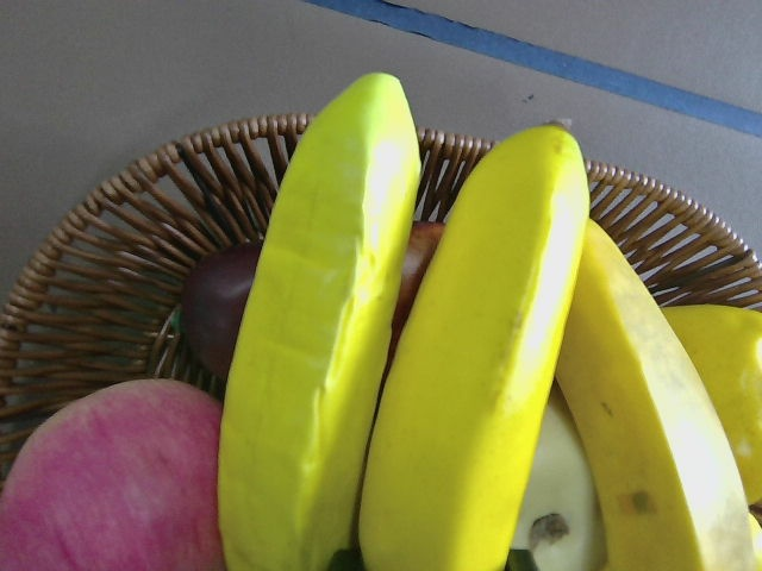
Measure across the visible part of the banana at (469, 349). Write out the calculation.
True size: about 3.7 cm
Edges: (402, 332), (552, 370)
Size in the image = sqrt((552 - 402)^2 + (370 - 332)^2) = 155 px
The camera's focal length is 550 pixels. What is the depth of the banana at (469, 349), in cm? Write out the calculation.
Depth = focal length * true size / size in the image = 550 * 3.7 / 155 = 13.1 cm
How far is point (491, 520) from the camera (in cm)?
12.1
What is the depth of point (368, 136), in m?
0.134
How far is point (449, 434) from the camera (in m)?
0.121
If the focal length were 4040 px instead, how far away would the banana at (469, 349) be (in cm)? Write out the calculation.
Depth = focal length * true size / size in the image = 4040 * 3.7 / 155 = 96.4 cm
